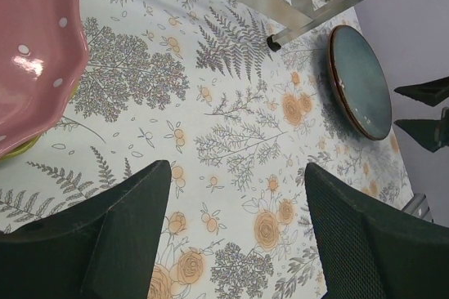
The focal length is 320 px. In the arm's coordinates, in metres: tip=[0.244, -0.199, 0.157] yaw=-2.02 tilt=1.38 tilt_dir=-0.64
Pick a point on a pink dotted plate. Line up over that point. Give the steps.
Pink dotted plate: at (34, 41)
Spot straight below the gripper: (105, 207)
Error right in the picture ~ -0.078 m
Error up in the picture ~ 0.091 m
Picture right, in the arm's axes = (cos(yaw), sin(yaw)) = (cos(-2.02), sin(-2.02)) = (-0.434, -0.901)
Picture up, in the arm's axes = (-sin(yaw), cos(yaw)) = (0.901, -0.434)
Move = error right * picture right + error up * picture up = -0.078 * (-0.434, -0.901) + 0.091 * (0.901, -0.434) = (0.116, 0.031) m
Target = tip + move = (0.244, -0.199) + (0.116, 0.031) = (0.360, -0.168) m
Distance to move = sqrt(0.116**2 + 0.031**2) = 0.120 m
Lined up before the move (within 0.02 m)? 0.120 >= 0.02, so no
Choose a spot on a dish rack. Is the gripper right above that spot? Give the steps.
Dish rack: at (292, 11)
Spot straight below the gripper: (105, 207)
Error right in the picture ~ 0.137 m
Error up in the picture ~ 0.229 m
Picture right, in the arm's axes = (cos(yaw), sin(yaw)) = (cos(-2.02), sin(-2.02)) = (-0.434, -0.901)
Picture up, in the arm's axes = (-sin(yaw), cos(yaw)) = (0.901, -0.434)
Move = error right * picture right + error up * picture up = 0.137 * (-0.434, -0.901) + 0.229 * (0.901, -0.434) = (0.147, -0.223) m
Target = tip + move = (0.244, -0.199) + (0.147, -0.223) = (0.391, -0.422) m
Distance to move = sqrt(0.147**2 + (-0.223)**2) = 0.267 m
Lined up (within 0.02 m)? 0.267 >= 0.02, so no
